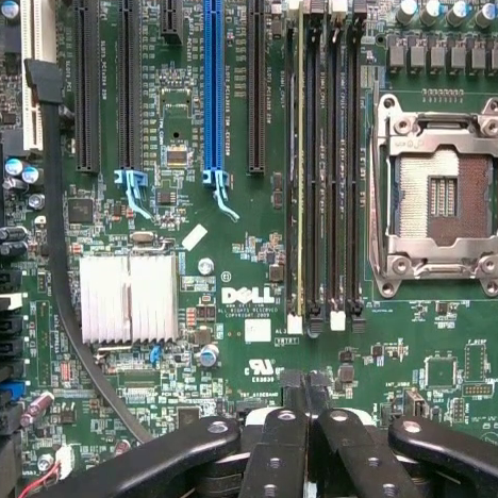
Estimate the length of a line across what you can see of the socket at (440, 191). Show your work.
Actual span: about 8.3 cm
Opposite edges: (440, 114), (442, 278)
Span in pixels = sqrt((442 - 440)^2 + (278 - 114)^2) = 164 px
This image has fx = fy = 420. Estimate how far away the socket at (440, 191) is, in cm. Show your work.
Depth = focal length * actual span / span in pixels = 420 * 8.3 / 164 = 21.3 cm
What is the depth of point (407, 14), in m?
0.20
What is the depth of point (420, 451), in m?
0.09
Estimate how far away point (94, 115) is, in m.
0.20
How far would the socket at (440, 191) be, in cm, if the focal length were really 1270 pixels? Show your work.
Depth = focal length * actual span / span in pixels = 1270 * 8.3 / 164 = 64.3 cm
